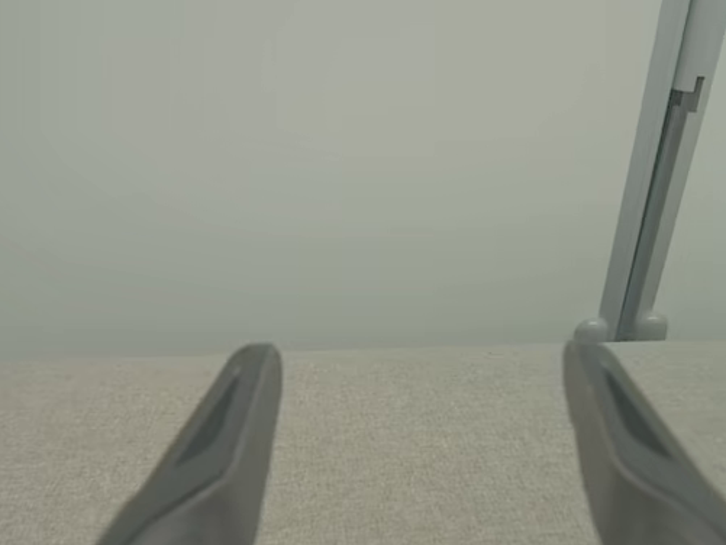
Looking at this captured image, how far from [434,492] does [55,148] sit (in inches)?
18.63

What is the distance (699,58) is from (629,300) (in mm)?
265

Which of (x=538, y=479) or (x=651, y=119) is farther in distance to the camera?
(x=651, y=119)

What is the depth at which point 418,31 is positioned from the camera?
62.8 centimetres

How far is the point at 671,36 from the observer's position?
658mm

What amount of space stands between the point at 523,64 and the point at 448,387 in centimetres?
36.9

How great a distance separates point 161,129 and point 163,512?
0.595m

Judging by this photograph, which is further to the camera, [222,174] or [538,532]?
[222,174]

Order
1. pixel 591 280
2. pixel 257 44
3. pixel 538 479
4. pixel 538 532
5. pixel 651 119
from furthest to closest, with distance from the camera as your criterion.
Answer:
pixel 591 280 → pixel 651 119 → pixel 257 44 → pixel 538 479 → pixel 538 532

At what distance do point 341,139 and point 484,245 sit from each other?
18.1 centimetres

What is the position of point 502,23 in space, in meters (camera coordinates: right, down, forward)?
(0.125, -0.220, 0.633)

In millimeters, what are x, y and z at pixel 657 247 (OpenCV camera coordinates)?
(322, -27, 750)

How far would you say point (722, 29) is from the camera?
662 millimetres

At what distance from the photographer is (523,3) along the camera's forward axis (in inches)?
24.78

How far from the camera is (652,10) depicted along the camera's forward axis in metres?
0.644

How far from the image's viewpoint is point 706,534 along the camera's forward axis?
0.221 feet

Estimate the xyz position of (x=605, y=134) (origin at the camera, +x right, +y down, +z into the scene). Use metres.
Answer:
(0.238, -0.136, 0.685)

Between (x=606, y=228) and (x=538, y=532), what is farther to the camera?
(x=606, y=228)

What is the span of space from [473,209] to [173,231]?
284mm

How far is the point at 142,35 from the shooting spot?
0.603 metres

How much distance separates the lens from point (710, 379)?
416mm

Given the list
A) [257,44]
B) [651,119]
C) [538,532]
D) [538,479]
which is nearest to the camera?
[538,532]

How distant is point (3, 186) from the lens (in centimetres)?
63.5
